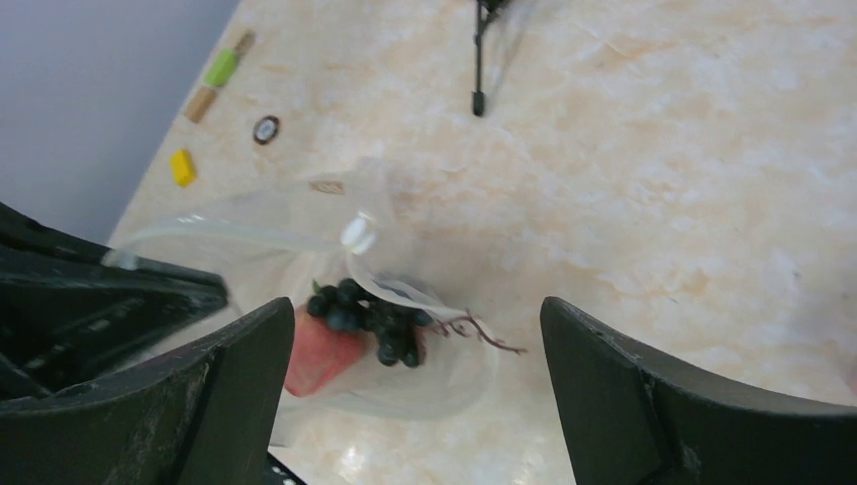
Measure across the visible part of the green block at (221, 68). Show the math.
Physical size ≈ 5.5 cm
Edges: (211, 85), (233, 52)
Apparent size = √((233 - 211)² + (85 - 52)²) = 40 px
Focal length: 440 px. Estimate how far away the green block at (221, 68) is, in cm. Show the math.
Distance = focal length · physical size / apparent size = 440 · 5.5 / 40 = 60.5 cm
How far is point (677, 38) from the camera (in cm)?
36.0
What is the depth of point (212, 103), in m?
0.600
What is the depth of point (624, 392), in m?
0.088
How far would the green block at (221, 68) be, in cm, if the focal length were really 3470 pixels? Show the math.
Distance = focal length · physical size / apparent size = 3470 · 5.5 / 40 = 477.1 cm
